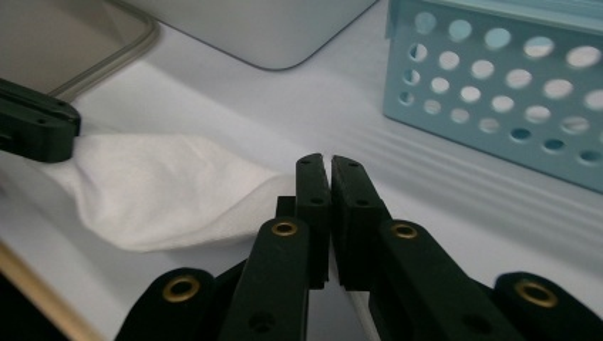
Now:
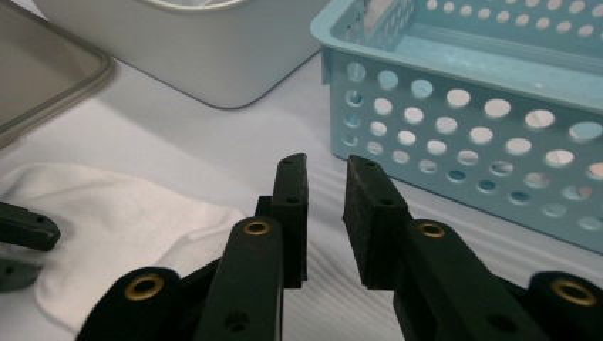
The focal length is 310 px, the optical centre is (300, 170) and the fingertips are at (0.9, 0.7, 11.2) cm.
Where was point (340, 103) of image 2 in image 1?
[401, 58]
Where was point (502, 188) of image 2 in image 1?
[572, 147]
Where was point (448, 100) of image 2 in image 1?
[526, 50]
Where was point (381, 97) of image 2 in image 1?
[449, 50]
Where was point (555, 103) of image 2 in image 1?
out of view
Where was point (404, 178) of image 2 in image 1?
[460, 139]
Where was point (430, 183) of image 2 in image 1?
[488, 144]
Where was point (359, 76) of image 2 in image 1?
[427, 27]
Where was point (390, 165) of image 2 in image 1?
[446, 125]
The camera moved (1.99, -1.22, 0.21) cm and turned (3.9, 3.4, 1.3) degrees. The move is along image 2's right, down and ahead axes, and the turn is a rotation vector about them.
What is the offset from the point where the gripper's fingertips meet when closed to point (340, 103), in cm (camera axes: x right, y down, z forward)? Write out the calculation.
In image 1: (401, 58)
Lens distortion: small
With the camera's turn undone = (401, 58) rotated by (-3.9, -3.4, -1.3) degrees = (377, 81)
Disparity in x = 377 - 340 = 37 px
Pixels from centre = 377 - 300 = 77 px
Depth = (focal length · move right - pixels from centre · move ahead) / disparity = (310 · 1.99 - 77 · 0.21) / 37 = (616.9 - 16.17) / 37 = 600.73 / 37 = 16.2 cm
Right of the camera = (x - centre x) · depth / focal length = (340 - 300) · 16.2 / 310 = 2.1 cm
Down from the camera = (y - centre y) · depth / focal length = (103 - 170) · 16.2 / 310 = -3.5 cm
Offset = (right, down, depth) - fingertips = (2.1, -3.5, 16.2) - (0.9, 0.7, 11.2) = (1.2, -4.2, 5.0) cm
If I closed now, would that point be between the fingertips? no
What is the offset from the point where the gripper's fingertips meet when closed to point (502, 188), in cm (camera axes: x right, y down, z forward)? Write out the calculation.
In image 1: (572, 147)
Lens distortion: small
With the camera's turn undone = (572, 147) rotated by (-3.9, -3.4, -1.3) degrees = (540, 163)
Disparity in x = 540 - 502 = 38 px
Pixels from centre = 540 - 300 = 240 px
Depth = (focal length · move right - pixels from centre · move ahead) / disparity = (310 · 1.99 - 240 · 0.21) / 38 = (616.9 - 50.4) / 38 = 566.5 / 38 = 14.9 cm
Right of the camera = (x - centre x) · depth / focal length = (502 - 300) · 14.9 / 310 = 9.7 cm
Down from the camera = (y - centre y) · depth / focal length = (188 - 170) · 14.9 / 310 = 0.9 cm
Offset = (right, down, depth) - fingertips = (9.7, 0.9, 14.9) - (0.9, 0.7, 11.2) = (8.8, 0.2, 3.7) cm
If I closed now, would that point be between the fingertips? no
